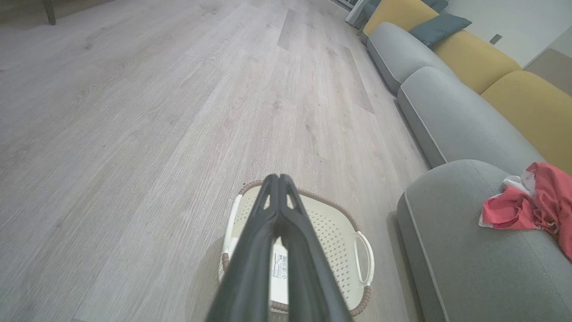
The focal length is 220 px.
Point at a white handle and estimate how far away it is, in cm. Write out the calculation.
Position in the image: (366, 281)
Opposite edges: (361, 233), (368, 285)
Apparent size = √((368 - 361)² + (285 - 233)²) = 52 px
True size ≈ 10.3 cm
Distance = focal length × true size / apparent size = 220 × 10.3 / 52 = 43.6 cm
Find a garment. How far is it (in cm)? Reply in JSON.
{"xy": [525, 196], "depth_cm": 47.2}
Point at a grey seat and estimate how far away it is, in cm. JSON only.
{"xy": [400, 52], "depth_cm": 190.0}
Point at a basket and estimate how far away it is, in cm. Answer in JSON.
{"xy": [338, 234], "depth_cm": 53.8}
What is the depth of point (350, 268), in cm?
47.5
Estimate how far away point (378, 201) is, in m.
0.856
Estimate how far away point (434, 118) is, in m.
1.303
